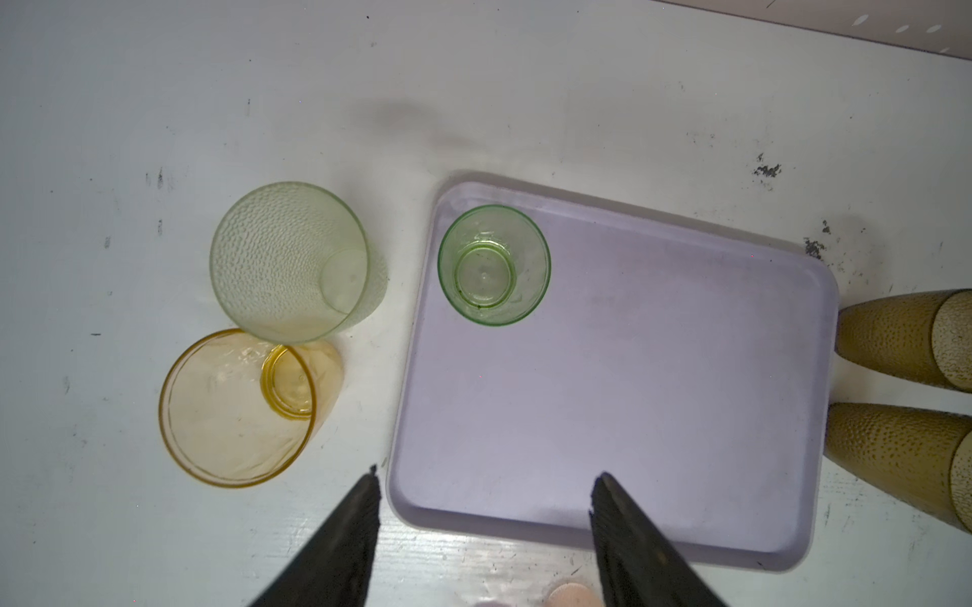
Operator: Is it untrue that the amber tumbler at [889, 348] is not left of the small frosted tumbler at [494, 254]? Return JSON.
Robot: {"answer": "no"}
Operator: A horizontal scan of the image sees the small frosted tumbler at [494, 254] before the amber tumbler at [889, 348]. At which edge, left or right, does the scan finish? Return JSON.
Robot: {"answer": "right"}
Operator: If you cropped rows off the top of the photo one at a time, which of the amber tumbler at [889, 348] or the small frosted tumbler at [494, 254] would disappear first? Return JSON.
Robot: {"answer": "the small frosted tumbler"}
